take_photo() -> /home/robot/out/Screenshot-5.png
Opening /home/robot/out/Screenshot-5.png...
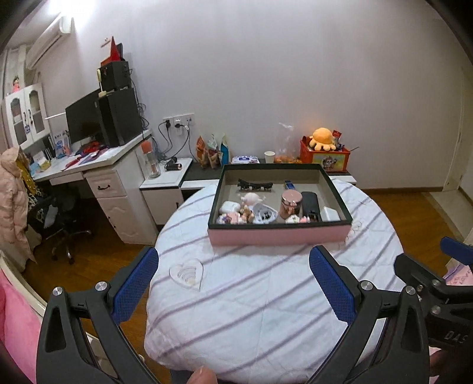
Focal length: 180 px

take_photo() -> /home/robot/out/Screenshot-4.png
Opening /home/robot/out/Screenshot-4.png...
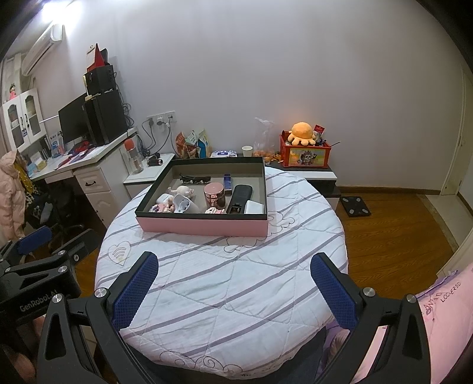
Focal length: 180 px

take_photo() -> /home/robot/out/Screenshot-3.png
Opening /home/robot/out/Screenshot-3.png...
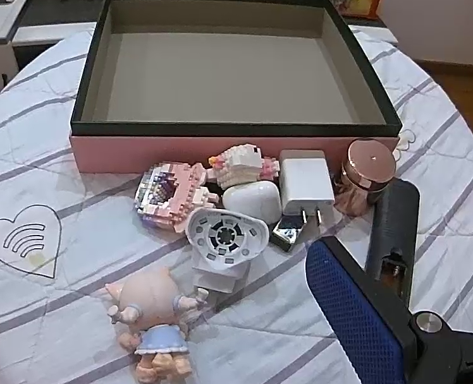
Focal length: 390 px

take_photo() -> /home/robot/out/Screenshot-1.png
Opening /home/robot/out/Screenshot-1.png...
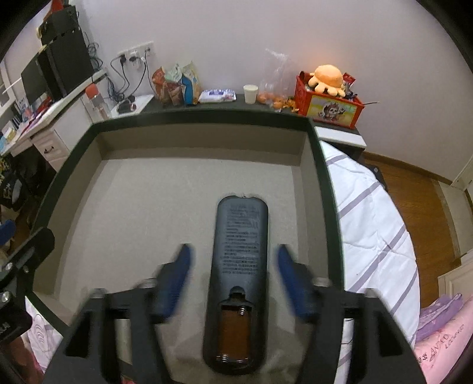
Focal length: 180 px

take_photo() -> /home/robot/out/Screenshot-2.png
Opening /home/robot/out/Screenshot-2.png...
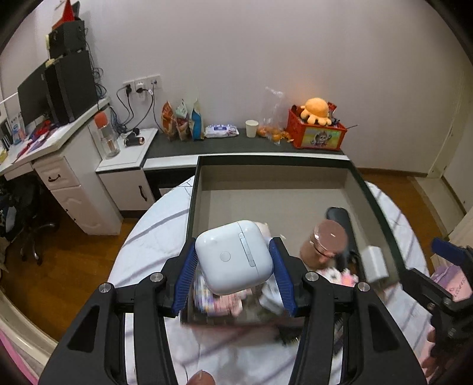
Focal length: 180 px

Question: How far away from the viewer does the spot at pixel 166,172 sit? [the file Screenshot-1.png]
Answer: 188mm

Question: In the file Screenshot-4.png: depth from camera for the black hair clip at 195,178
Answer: 479mm

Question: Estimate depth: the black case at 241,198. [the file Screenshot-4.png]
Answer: 403mm

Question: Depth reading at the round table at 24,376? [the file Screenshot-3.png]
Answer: 202mm

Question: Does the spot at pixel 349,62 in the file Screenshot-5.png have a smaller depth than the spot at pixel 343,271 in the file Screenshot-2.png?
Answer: no

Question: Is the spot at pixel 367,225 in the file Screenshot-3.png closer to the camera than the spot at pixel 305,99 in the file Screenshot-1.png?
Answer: yes

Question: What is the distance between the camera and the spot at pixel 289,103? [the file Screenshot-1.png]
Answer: 784mm

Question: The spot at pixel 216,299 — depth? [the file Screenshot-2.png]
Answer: 159mm

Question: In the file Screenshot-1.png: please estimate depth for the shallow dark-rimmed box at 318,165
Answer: 133mm

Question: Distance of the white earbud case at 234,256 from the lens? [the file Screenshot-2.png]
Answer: 97mm

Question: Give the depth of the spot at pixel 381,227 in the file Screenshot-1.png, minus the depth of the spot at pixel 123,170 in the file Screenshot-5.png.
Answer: -754mm

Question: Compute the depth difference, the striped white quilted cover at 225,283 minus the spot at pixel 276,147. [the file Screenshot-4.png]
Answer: -958mm

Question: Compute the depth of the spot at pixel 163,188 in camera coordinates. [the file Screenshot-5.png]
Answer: 1059mm

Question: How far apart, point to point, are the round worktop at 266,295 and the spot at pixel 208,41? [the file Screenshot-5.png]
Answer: 1287mm

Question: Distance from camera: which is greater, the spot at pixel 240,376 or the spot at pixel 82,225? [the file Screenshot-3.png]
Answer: the spot at pixel 82,225

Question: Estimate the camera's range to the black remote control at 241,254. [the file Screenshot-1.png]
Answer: 128mm

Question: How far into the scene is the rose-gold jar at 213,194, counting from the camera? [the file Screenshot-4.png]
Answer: 365mm

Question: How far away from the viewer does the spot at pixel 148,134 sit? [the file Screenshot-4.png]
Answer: 1221mm

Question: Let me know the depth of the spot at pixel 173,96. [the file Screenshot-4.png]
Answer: 1052mm

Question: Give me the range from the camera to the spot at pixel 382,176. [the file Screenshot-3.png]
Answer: 289mm

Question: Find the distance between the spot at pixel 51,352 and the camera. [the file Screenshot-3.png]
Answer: 215mm

